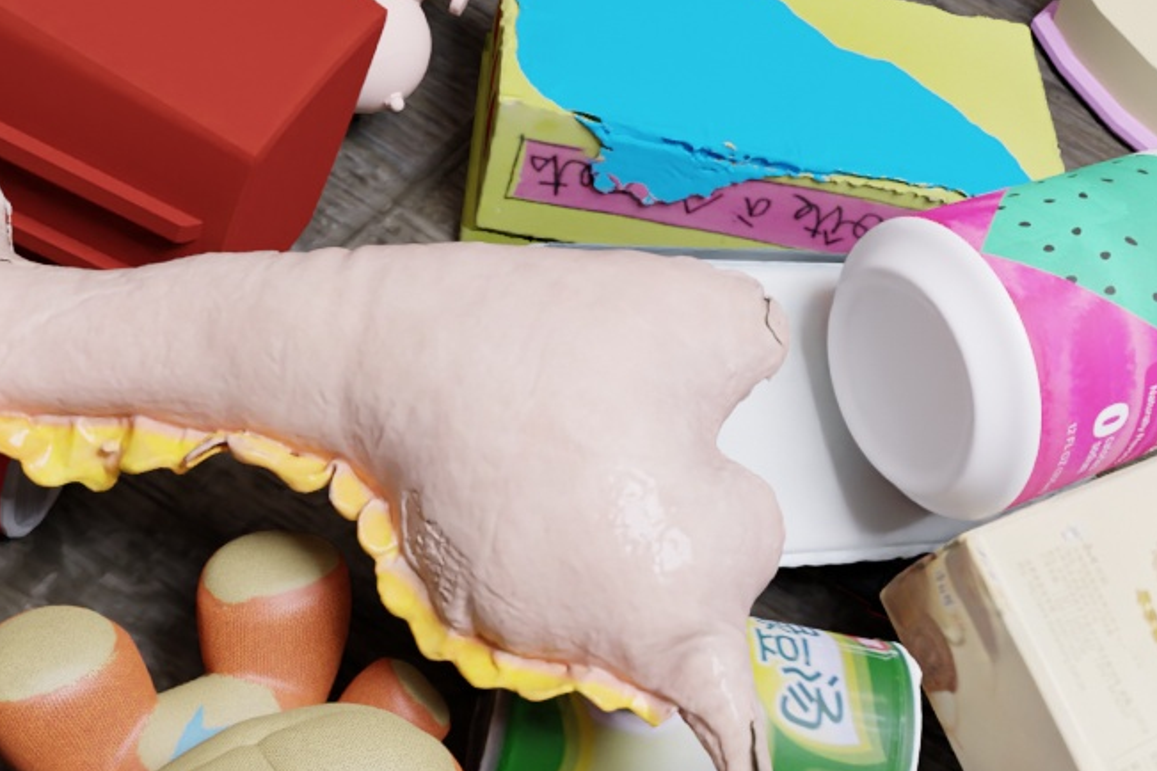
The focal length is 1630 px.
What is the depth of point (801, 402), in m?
0.480
